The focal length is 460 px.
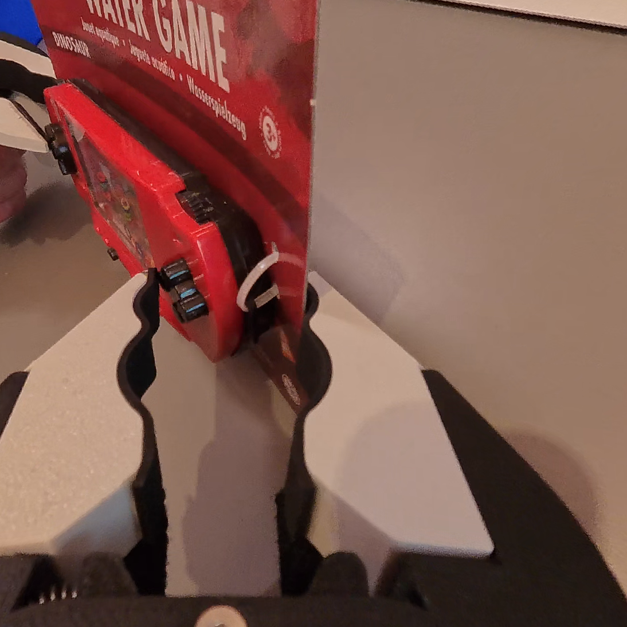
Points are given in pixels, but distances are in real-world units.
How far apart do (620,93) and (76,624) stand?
216 mm

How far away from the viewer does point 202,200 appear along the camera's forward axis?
0.125 meters

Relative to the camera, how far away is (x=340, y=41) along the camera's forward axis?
0.256 m

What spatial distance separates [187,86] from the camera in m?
0.119

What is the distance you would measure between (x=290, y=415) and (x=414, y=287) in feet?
0.217

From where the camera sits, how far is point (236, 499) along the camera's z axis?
170 millimetres

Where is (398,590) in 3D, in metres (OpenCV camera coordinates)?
(0.011, 0.039, 0.067)

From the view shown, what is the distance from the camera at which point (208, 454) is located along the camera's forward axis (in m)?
0.182

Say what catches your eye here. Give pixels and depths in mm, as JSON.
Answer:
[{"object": "card", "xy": [171, 17], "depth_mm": 110}]

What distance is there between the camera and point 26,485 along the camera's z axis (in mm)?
62

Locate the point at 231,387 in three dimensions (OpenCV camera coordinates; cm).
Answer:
(-3.7, 3.2, 19.1)

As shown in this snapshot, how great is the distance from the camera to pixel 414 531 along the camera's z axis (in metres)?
0.068

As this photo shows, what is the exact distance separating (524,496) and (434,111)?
17.7 centimetres

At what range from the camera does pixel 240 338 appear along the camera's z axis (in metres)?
0.143
